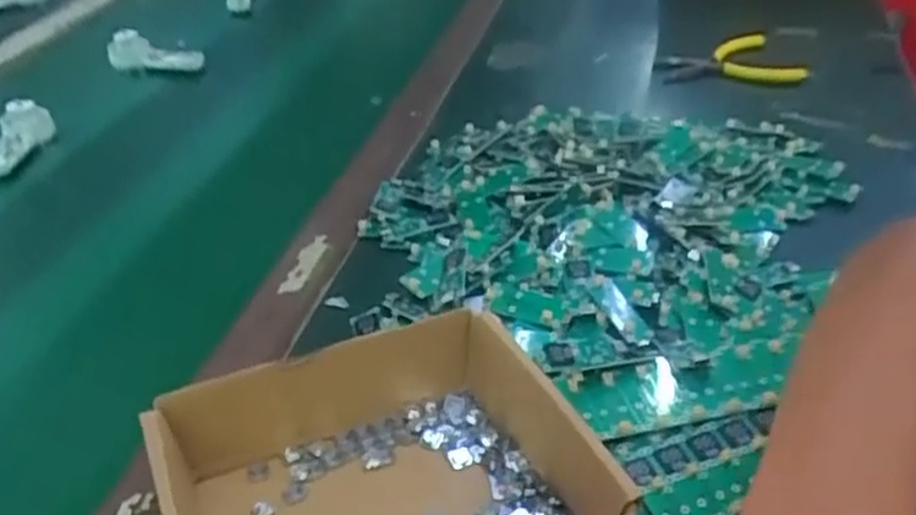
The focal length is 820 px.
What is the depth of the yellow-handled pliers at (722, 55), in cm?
75.6
